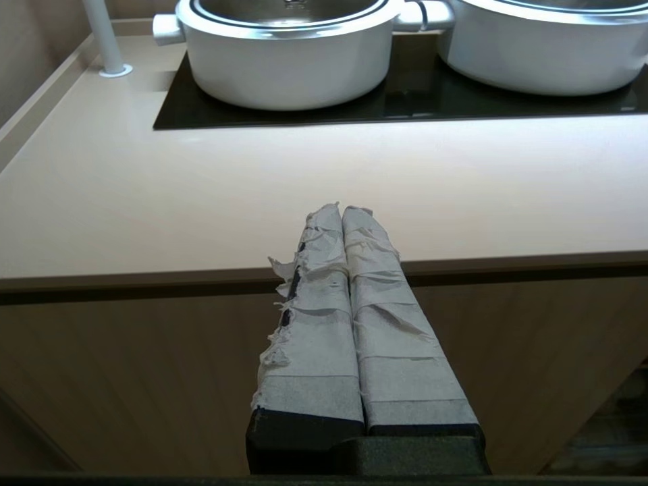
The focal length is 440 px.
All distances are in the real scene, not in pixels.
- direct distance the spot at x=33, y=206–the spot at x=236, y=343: 27.2 cm.
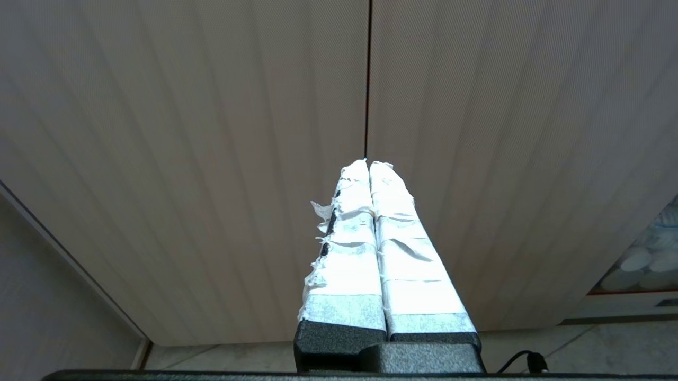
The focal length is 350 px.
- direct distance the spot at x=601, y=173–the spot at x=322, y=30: 37.7 cm.
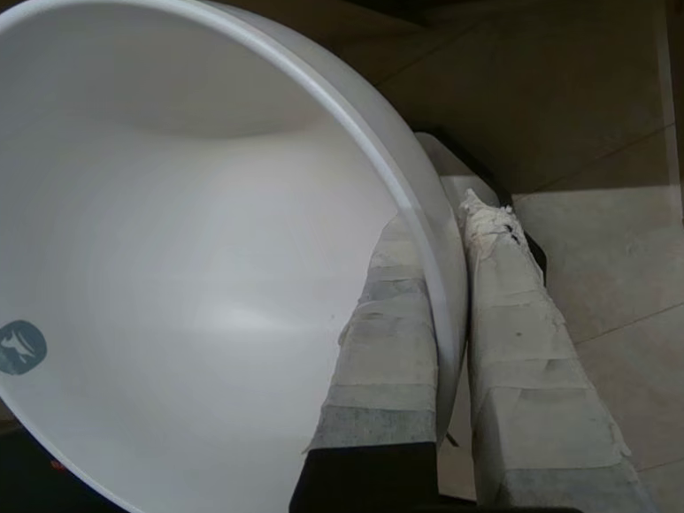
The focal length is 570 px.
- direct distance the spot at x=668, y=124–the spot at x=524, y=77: 27.5 cm.
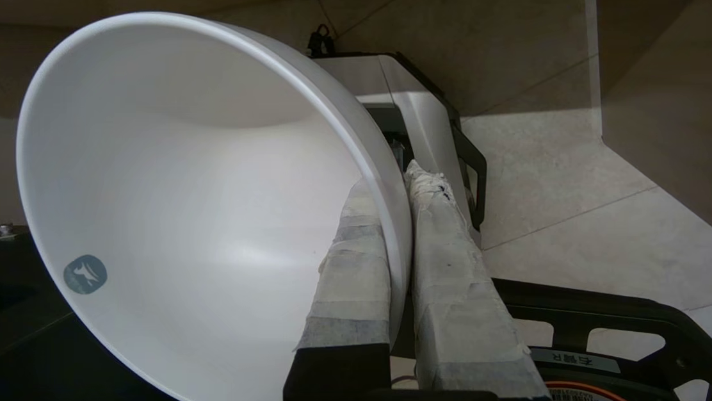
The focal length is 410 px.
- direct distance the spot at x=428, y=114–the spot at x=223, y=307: 68.6 cm.
